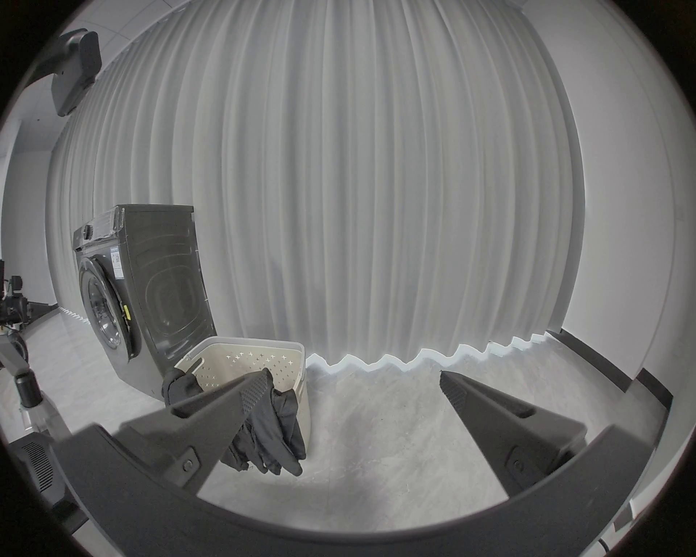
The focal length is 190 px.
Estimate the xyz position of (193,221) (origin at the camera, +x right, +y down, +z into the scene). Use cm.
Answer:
(-72.2, -26.5, 71.2)

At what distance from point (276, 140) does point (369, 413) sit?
1151mm

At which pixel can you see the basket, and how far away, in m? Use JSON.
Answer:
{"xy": [245, 356], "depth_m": 0.579}

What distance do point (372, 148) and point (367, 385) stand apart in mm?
1017

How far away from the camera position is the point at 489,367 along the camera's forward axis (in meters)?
0.82

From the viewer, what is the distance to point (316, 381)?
835 millimetres

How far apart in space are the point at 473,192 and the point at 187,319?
53.84 inches

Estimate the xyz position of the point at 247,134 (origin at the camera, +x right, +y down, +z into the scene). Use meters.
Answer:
(-0.437, -0.622, 0.635)

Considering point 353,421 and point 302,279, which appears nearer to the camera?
point 353,421

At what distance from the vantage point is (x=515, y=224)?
71.2 centimetres

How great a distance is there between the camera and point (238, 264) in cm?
77.3

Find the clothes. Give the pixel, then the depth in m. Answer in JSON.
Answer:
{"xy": [269, 434], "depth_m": 0.291}

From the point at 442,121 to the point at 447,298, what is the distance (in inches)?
32.10

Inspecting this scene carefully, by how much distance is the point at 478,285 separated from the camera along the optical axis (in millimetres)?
828

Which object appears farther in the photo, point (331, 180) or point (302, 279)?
point (302, 279)

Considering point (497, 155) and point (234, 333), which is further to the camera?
point (234, 333)

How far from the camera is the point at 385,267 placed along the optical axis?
0.79 metres

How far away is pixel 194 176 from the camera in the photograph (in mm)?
651

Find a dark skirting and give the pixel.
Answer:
(600, 363)

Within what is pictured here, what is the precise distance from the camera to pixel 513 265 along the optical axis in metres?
0.78
